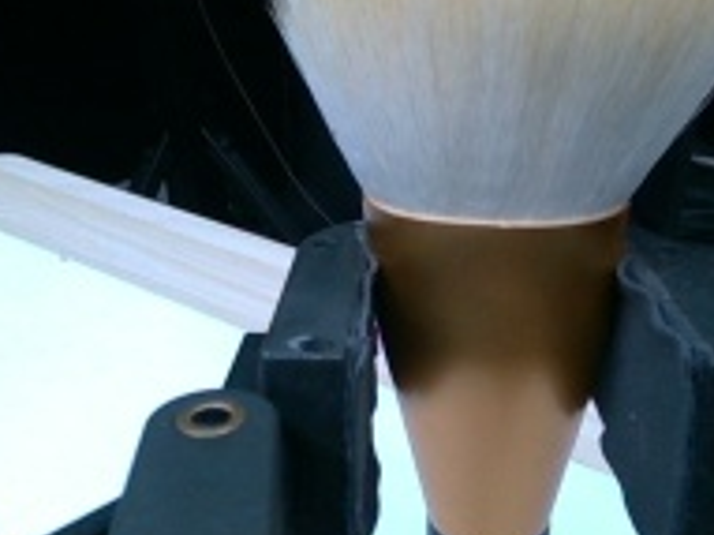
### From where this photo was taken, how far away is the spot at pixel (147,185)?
Approximately 136.8 cm

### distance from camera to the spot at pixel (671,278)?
Approximately 8.4 cm

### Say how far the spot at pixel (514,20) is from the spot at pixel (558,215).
Approximately 2.1 cm

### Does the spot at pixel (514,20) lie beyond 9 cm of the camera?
No

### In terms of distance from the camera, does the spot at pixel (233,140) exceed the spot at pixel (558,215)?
Yes

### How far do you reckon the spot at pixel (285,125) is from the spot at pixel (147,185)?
Approximately 25.5 cm

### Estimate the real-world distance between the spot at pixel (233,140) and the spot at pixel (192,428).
Approximately 140.7 cm

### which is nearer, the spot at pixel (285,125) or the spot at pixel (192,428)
The spot at pixel (192,428)

